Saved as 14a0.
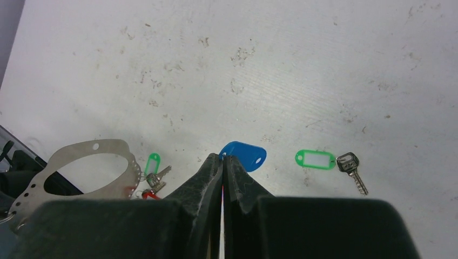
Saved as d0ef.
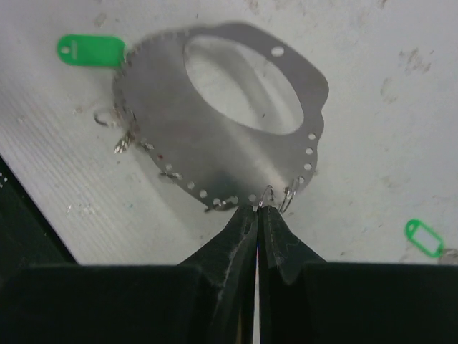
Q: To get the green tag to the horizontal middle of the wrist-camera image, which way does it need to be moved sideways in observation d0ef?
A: right
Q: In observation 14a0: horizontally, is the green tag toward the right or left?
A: right
